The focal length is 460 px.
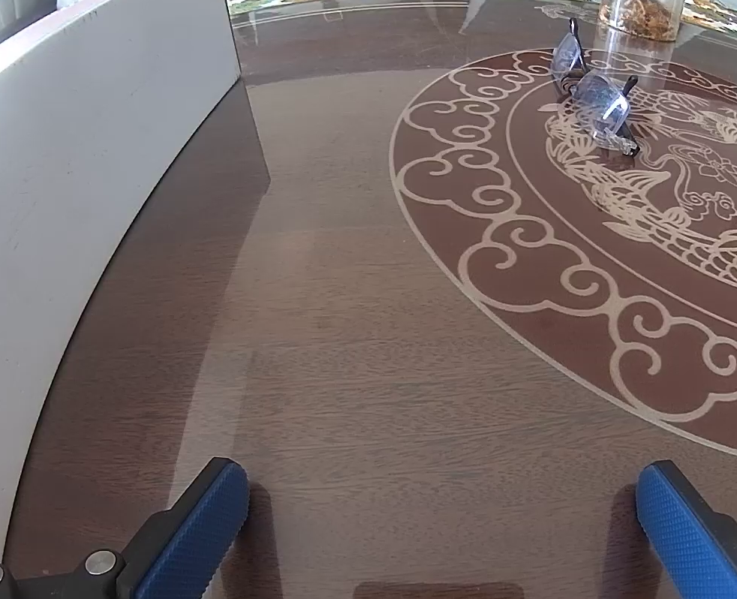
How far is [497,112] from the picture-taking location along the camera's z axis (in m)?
0.227

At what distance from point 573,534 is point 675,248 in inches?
4.75

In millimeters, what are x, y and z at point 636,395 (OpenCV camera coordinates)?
(78, 28, 117)

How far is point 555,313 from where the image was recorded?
14.0 cm

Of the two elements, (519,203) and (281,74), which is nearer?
(519,203)

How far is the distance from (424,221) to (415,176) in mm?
30

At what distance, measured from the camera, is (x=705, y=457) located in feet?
0.329

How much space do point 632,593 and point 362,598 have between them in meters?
0.067

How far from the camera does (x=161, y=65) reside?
20.5 cm

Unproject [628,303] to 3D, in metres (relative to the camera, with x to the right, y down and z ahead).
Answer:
(0.087, 0.000, 0.138)

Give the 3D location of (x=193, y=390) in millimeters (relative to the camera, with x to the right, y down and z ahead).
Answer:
(-57, 28, 138)

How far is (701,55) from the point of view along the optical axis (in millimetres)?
307

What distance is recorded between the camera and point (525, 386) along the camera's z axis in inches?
4.91

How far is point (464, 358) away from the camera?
0.438 feet

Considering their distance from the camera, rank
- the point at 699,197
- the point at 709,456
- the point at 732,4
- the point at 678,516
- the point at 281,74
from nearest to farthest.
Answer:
the point at 678,516 → the point at 709,456 → the point at 699,197 → the point at 281,74 → the point at 732,4

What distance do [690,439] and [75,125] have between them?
0.244 m

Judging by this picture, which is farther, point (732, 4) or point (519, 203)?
point (732, 4)

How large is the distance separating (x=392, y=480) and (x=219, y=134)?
21.3cm

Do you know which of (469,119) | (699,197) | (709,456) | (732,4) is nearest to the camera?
(709,456)

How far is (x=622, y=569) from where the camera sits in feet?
0.286

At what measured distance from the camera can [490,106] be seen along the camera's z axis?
0.231m

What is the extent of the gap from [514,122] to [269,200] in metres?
0.129

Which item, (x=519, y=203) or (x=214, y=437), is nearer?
(x=214, y=437)
